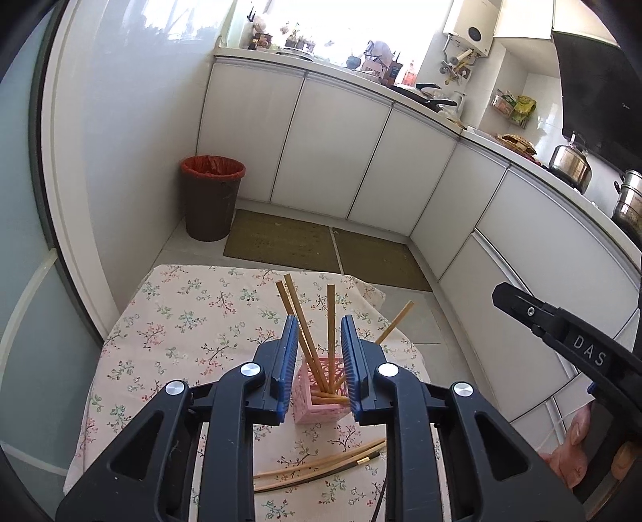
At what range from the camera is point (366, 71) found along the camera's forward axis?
1181 mm

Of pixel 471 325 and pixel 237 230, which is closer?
pixel 471 325

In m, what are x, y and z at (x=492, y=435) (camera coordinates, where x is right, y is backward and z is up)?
(0.049, -0.045, -0.050)

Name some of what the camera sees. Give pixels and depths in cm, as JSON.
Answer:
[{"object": "red-lined trash bin", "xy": [211, 196], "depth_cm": 82.0}, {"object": "floral-cloth table", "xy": [193, 321], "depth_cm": 38.6}, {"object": "pink lattice holder", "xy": [319, 404], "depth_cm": 26.8}]

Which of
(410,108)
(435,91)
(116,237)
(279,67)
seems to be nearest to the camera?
(116,237)

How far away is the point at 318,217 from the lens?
127.7 cm

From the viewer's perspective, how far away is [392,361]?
453 mm

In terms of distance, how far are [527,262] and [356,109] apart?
2.972 ft

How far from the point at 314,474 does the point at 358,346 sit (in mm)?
303

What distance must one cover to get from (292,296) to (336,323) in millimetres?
230

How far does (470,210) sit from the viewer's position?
0.93 m

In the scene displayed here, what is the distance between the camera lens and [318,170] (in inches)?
43.09

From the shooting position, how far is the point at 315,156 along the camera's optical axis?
1.05 meters

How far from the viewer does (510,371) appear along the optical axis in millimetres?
601

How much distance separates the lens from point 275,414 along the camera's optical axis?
2.46 inches

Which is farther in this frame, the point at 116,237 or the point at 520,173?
the point at 520,173

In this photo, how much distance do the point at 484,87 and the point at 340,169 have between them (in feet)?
4.02

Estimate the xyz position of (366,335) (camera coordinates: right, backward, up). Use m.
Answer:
(0.094, -0.493, -0.152)
